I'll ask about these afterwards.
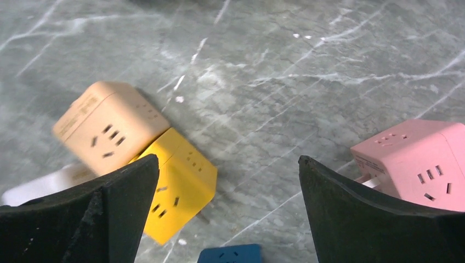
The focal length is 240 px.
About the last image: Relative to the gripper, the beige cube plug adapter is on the left.
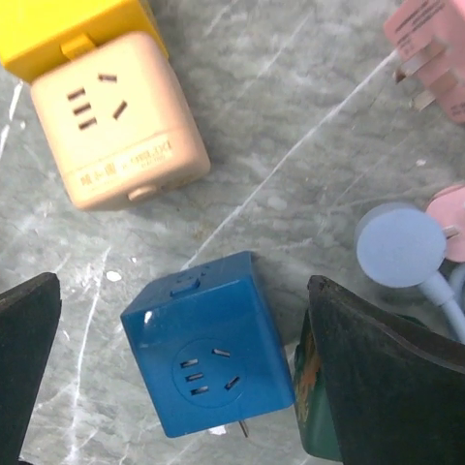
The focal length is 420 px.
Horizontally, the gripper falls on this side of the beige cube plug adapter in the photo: right
